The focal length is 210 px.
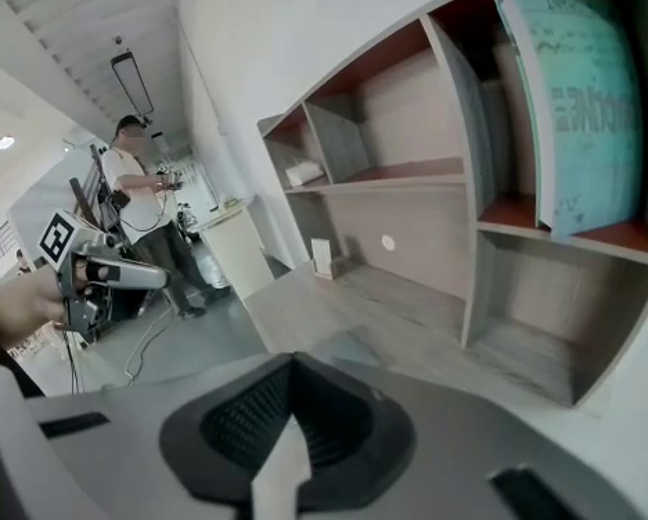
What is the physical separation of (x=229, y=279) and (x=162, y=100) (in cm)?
305.9

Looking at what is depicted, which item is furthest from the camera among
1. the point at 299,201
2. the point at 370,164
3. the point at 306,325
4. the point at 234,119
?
the point at 234,119

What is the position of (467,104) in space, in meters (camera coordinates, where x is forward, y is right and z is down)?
(0.205, 0.188, -0.191)

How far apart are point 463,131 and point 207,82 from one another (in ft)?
6.010

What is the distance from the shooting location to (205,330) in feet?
4.944

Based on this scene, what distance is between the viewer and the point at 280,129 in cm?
62.5

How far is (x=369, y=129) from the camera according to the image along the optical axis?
0.462 meters

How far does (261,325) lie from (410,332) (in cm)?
44.8

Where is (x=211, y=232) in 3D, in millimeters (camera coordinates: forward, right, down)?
(1103, -657, -161)

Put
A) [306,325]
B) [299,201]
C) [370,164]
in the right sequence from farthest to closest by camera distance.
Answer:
[299,201]
[306,325]
[370,164]

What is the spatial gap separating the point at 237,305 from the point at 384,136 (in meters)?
1.689

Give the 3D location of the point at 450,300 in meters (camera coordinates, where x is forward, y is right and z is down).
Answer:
(0.509, 0.330, 0.104)

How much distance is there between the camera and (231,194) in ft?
7.507

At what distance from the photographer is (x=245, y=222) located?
1.214 meters

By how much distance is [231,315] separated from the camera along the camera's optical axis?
5.250 ft

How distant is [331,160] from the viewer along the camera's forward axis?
46.4 cm

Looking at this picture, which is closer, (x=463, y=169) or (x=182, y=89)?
(x=463, y=169)

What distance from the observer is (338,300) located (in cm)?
65.4

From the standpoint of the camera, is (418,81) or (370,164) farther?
(370,164)

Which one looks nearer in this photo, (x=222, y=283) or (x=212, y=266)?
(x=222, y=283)

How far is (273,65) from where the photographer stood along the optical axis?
0.552m

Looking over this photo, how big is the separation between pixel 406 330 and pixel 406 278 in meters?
0.206

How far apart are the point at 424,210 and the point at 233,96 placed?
118.8 cm
